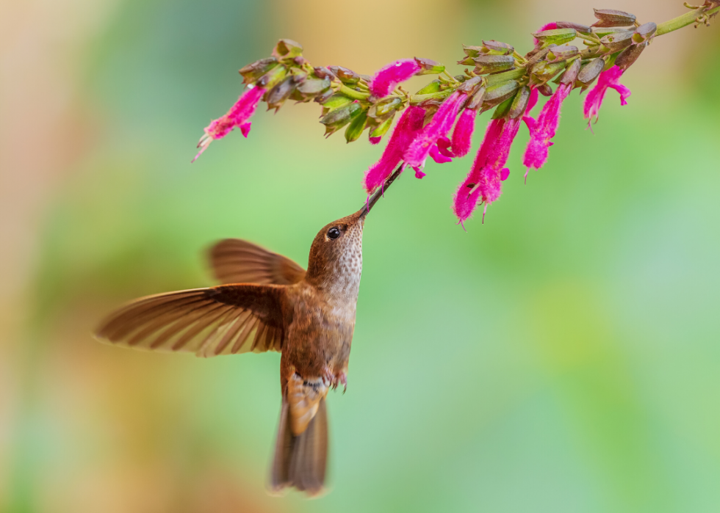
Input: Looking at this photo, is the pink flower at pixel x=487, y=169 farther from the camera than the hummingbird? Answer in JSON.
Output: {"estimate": false}
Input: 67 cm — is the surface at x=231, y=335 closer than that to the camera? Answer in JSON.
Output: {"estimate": true}
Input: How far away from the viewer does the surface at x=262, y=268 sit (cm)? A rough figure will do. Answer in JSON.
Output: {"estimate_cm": 34}
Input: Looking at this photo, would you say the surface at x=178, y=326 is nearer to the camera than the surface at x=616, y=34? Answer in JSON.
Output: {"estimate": false}
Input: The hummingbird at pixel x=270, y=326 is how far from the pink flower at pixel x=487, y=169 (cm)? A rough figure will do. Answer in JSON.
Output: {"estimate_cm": 11}
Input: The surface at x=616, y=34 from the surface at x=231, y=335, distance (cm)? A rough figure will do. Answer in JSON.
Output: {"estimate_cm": 18}
